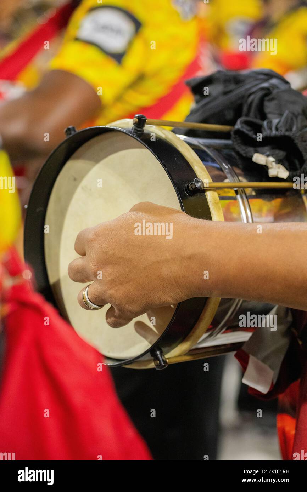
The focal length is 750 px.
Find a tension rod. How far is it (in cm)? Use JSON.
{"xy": [233, 185], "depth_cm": 61.6}
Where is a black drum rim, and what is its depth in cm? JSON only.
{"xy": [41, 209], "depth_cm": 71.7}
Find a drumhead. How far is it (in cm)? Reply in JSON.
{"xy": [93, 204], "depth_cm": 66.9}
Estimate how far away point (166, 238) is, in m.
0.552
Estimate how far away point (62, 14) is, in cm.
104.1
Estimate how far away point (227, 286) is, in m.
0.539
